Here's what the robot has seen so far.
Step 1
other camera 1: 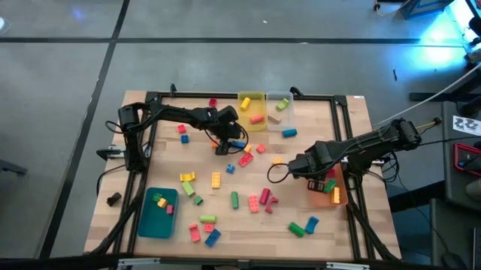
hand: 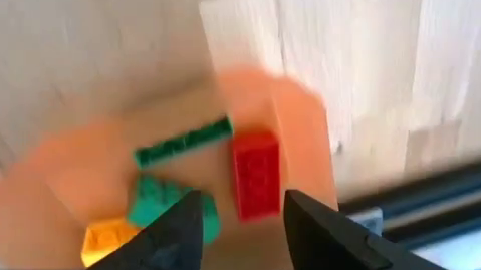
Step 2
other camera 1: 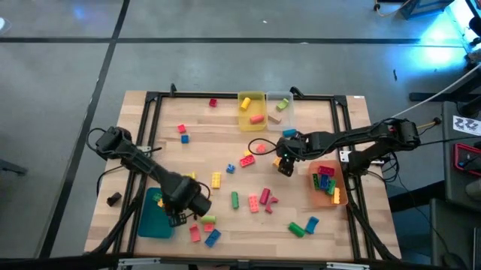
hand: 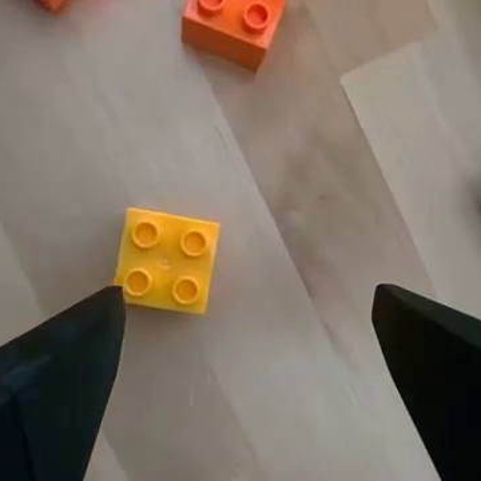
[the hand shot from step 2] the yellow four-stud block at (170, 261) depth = 14.6 centimeters
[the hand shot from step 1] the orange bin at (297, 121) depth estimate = 23.7 centimeters
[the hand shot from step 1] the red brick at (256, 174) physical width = 3.2 centimeters
